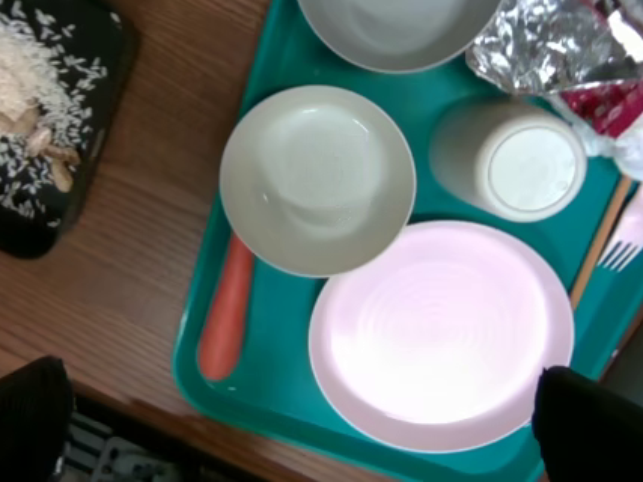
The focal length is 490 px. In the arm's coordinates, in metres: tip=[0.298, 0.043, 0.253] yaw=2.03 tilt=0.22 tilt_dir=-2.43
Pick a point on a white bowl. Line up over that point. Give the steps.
White bowl: pixel (318, 175)
Spot straight below the gripper: (324, 175)
Error right in the image ≈ -0.003 m
Error up in the image ≈ 0.000 m
Image right, in the arm's axes = (cos(yaw), sin(yaw)) = (cos(2.03), sin(2.03)) = (-0.443, 0.896)
Image up, in the arm's axes = (-sin(yaw), cos(yaw)) = (-0.896, -0.443)
Move = error right × image right + error up × image up = -0.003 × (-0.443, 0.896) + 0.000 × (-0.896, -0.443) = (0.001, -0.003) m
Target = tip + move = (0.298, 0.043) + (0.001, -0.003) = (0.299, 0.040) m
Length of the move = √(0.001² + (-0.003)²) = 0.003 m
Already lined up (within 0.02 m)? 0.003 < 0.02, so yes
